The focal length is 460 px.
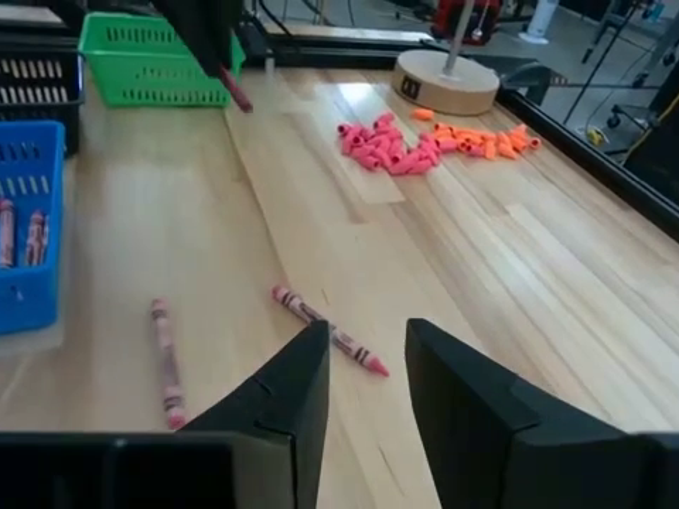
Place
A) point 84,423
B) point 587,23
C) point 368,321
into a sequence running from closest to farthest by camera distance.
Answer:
1. point 84,423
2. point 368,321
3. point 587,23

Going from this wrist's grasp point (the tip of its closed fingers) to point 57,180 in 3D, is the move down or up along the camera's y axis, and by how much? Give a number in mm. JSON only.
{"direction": "up", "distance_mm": 63}

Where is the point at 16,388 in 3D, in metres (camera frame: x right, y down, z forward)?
(-0.165, 0.068, 0.229)

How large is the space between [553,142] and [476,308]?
1.117 ft

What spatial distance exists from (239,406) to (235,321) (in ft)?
0.75

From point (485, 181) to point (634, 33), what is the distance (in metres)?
4.55

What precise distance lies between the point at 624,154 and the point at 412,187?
263.9 cm

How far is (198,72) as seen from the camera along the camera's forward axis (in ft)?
1.50

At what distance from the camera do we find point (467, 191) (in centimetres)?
45.2

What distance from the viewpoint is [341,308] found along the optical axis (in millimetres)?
308

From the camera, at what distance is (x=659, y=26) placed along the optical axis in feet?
12.11

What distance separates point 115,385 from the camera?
0.786 ft

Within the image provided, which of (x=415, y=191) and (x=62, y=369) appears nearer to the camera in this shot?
(x=62, y=369)

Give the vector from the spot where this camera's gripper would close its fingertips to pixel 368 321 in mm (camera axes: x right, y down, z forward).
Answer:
(11, 25, 195)

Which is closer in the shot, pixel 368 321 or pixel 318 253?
pixel 368 321

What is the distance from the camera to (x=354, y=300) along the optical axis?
1.037ft

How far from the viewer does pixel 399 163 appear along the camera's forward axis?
453mm

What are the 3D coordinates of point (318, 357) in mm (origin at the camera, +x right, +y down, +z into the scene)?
(-4, 18, 82)

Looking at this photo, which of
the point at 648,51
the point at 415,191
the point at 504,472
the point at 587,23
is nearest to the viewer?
the point at 504,472

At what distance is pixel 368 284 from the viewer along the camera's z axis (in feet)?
1.08

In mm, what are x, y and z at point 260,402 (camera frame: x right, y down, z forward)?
(-11, 21, 65)

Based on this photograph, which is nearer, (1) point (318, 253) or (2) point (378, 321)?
(2) point (378, 321)

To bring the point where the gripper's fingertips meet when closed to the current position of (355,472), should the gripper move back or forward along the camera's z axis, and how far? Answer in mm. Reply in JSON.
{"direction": "forward", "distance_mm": 119}

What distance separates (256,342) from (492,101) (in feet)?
1.58

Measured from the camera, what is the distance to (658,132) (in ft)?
6.75

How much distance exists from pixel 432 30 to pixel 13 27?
3689mm

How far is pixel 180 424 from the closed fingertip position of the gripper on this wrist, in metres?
0.16
